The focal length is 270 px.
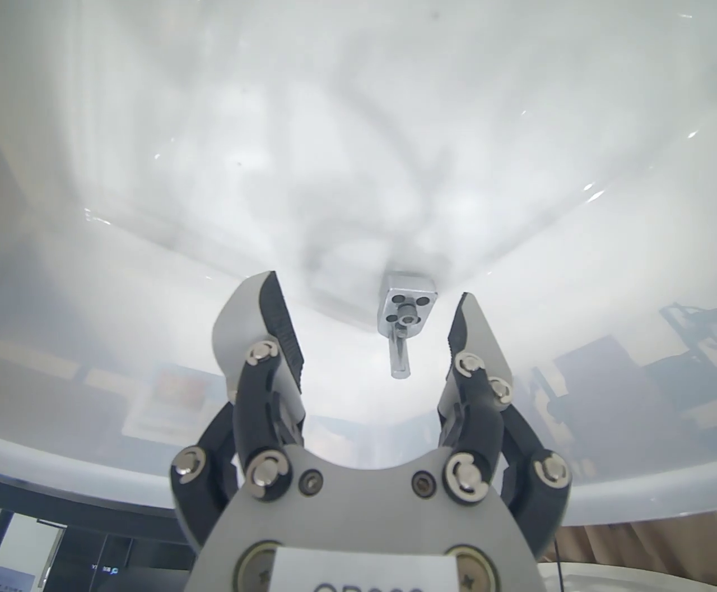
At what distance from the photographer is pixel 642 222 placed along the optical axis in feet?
0.354

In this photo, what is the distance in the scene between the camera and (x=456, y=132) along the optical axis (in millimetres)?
92

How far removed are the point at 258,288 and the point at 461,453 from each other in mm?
91

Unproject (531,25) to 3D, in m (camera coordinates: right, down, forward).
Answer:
(0.052, -0.078, 0.069)

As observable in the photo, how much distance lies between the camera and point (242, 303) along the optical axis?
0.355ft

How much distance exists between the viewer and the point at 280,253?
12.8 centimetres

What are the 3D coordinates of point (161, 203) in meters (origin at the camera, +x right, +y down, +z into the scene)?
(-0.078, -0.039, 0.107)

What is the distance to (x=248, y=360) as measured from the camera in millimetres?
91

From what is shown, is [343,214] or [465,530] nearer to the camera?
[465,530]

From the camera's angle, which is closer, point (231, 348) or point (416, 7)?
point (416, 7)

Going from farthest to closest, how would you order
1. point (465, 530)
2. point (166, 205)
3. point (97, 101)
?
point (166, 205), point (97, 101), point (465, 530)

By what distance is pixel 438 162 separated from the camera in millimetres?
99

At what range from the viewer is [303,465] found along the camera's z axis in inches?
2.47

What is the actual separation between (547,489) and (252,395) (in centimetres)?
8.5

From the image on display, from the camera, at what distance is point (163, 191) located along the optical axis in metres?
0.103

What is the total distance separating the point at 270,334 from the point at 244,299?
2.1cm

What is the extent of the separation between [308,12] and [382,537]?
0.129 metres

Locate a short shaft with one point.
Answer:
(404, 320)
